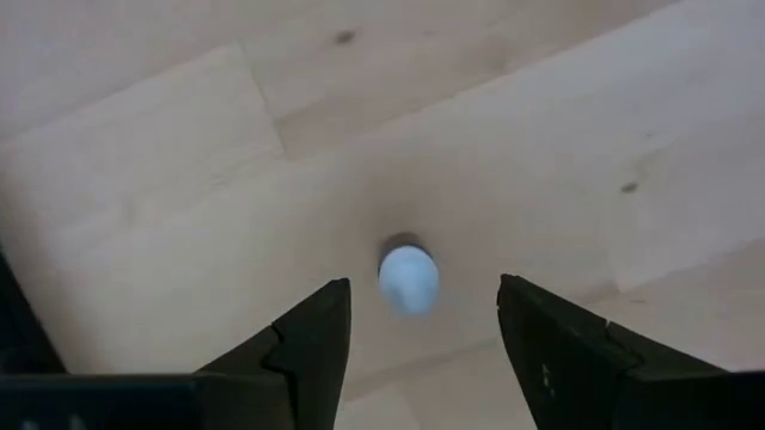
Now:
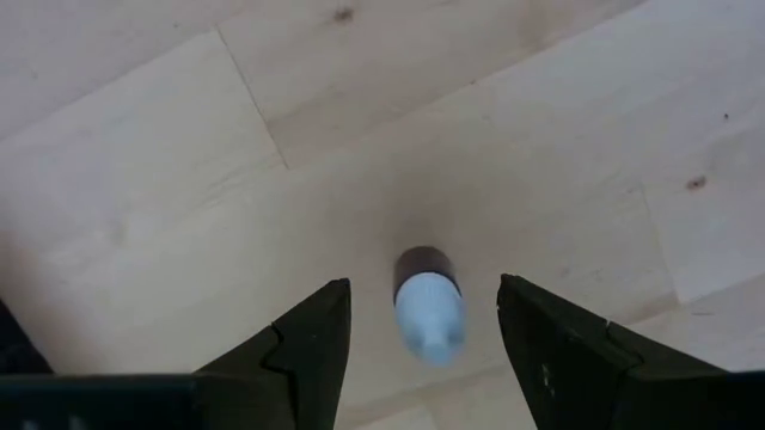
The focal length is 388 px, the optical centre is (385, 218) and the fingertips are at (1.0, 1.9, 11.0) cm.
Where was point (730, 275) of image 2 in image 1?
[659, 267]
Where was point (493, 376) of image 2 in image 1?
[467, 355]
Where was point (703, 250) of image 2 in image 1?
[637, 245]
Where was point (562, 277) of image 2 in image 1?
[526, 268]
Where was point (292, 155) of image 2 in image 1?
[292, 151]
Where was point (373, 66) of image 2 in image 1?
[368, 79]
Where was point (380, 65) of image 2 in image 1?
[374, 78]
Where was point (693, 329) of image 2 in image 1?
[632, 314]
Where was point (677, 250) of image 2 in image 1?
[615, 245]
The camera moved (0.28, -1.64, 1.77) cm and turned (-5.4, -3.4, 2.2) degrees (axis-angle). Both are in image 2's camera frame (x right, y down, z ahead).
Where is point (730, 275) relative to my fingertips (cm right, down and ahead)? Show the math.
Match in image 1: (659, 267)
Lens distortion: small
Without the rotation = (659, 267) rotated by (5.4, 3.4, -2.2) degrees = (694, 220)
Disparity in y = 220 - 275 = -55 px
Pixels from centre = 220 - 218 = 2 px
Depth = (focal length * move down - pixels from centre * move ahead) / disparity = (388 * (-1.64) - 2 * 1.77) / (-55) = (-636.32 - 3.54) / (-55) = -639.86 / (-55) = 11.6 cm
Right of the camera ~ 10.5 cm
Down from the camera ~ 1.7 cm
From the fingertips = (right, down, depth) - fingertips = (10.5, 1.7, 11.6) - (1.0, 1.9, 11.0) = (9.5, -0.2, 0.6) cm
Between the fingers? no
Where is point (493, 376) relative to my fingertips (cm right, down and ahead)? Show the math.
Match in image 1: (467, 355)
Lens distortion: small
Without the rotation = (467, 355) rotated by (5.4, 3.4, -2.2) degrees = (493, 313)
Disparity in y = 313 - 376 = -63 px
Pixels from centre = 313 - 218 = 95 px
Depth = (focal length * move down - pixels from centre * move ahead) / disparity = (388 * (-1.64) - 95 * 1.77) / (-63) = (-636.32 - 168.15) / (-63) = -804.47 / (-63) = 12.8 cm
Right of the camera = (x - centre x) * depth / focal length = (493 - 385) * 12.8 / 388 = 3.6 cm
Down from the camera = (y - centre y) * depth / focal length = (376 - 218) * 12.8 / 388 = 5.2 cm
From the fingertips = (right, down, depth) - fingertips = (3.6, 5.2, 12.8) - (1.0, 1.9, 11.0) = (2.6, 3.3, 1.8) cm
Between the fingers? no
